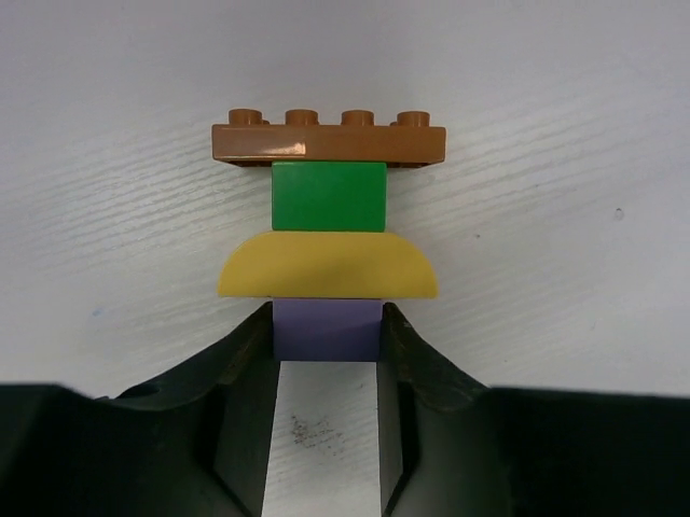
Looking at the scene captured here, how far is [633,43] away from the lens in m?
0.139

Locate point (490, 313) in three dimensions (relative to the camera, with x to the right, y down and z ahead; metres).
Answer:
(0.053, 0.017, 0.151)

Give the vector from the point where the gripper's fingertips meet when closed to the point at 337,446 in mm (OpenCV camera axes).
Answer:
(4, 50, 6)

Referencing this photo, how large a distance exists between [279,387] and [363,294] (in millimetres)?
55

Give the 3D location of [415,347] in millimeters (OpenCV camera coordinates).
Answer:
(18, 20, 101)

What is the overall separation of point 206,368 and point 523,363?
117mm

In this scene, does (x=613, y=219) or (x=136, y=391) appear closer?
(x=136, y=391)

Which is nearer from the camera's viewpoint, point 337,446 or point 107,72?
point 107,72

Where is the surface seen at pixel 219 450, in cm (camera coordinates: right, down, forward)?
(-2.2, 3.3, 7.4)

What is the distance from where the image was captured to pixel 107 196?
0.455 feet

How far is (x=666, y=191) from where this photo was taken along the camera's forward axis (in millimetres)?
147

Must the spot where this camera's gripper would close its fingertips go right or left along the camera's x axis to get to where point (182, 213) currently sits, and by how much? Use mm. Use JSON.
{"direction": "left", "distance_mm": 47}

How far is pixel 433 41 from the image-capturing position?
13.6cm

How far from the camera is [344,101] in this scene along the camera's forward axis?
0.138 meters

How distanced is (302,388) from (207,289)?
4.9 cm

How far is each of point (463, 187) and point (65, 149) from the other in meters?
0.132

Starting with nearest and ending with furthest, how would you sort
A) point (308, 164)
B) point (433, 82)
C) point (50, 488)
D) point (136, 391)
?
point (50, 488) → point (136, 391) → point (308, 164) → point (433, 82)

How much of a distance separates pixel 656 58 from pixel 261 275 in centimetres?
14.9

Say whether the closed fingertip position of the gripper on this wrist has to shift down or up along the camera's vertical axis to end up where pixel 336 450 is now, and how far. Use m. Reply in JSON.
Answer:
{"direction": "down", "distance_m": 0.052}

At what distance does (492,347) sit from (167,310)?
116 millimetres

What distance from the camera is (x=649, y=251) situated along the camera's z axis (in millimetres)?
150

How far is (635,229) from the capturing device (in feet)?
0.488

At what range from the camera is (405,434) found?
0.227 feet

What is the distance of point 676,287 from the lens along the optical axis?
0.501ft

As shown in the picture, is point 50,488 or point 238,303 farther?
point 238,303

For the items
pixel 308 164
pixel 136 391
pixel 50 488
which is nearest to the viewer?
pixel 50 488

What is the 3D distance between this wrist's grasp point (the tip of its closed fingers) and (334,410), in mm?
36
